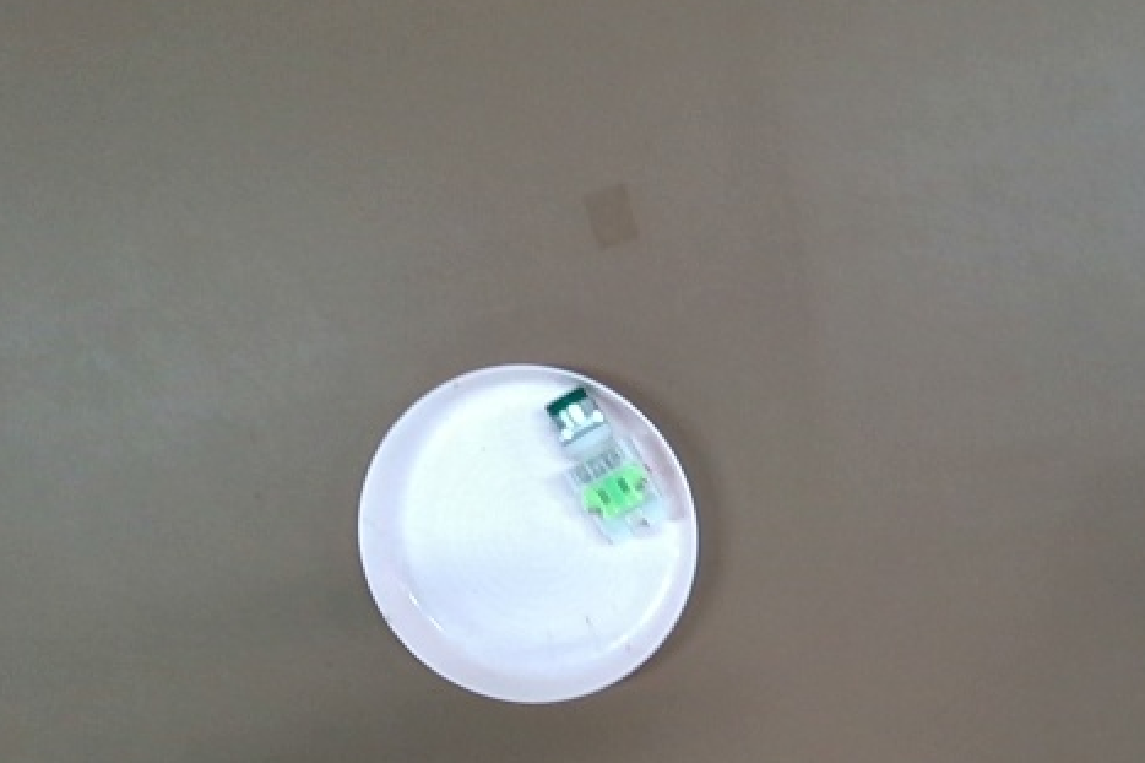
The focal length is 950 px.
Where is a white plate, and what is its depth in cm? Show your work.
Location: (496, 582)
Opposite edges: (359, 533), (697, 533)
Size in pixels = 697 - 359 = 338 px
Actual size ≈ 18.6 cm
Distance from the camera = focal length × actual size / size in pixels = 950 × 18.6 / 338 = 52.3 cm
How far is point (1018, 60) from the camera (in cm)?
48.5
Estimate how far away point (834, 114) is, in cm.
49.3
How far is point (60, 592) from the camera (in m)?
0.551
